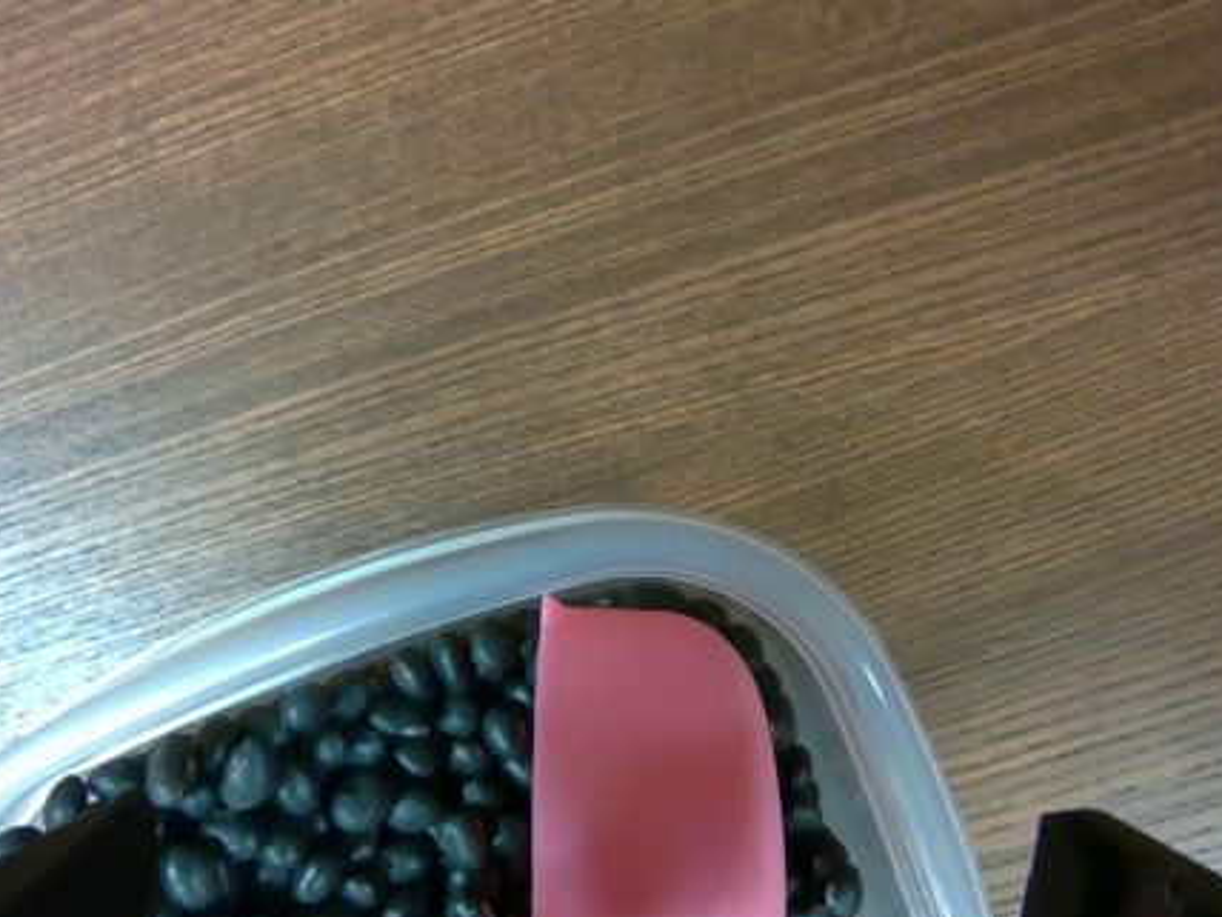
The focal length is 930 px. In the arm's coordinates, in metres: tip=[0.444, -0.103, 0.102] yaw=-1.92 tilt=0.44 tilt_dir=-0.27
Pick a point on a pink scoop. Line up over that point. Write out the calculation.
Pink scoop: at (658, 801)
Spot straight below the gripper: (617, 759)
Offset right in the image ≈ 0.006 m
Offset up in the image ≈ -0.005 m
Image right, in the arm's axes = (cos(yaw), sin(yaw)) = (cos(-1.92), sin(-1.92)) = (-0.342, -0.940)
Image up, in the arm's axes = (-sin(yaw), cos(yaw)) = (0.940, -0.342)
Move = offset right · image right + offset up · image up = 0.006 · (-0.342, -0.940) + (-0.005) · (0.940, -0.342) = (-0.007, -0.004) m
Target = tip + move = (0.444, -0.103) + (-0.007, -0.004) = (0.437, -0.107) m
Distance to move = √((-0.007)² + (-0.004)²) = 0.008 m
Already lined up (within 0.02 m)? 0.008 < 0.02, so yes
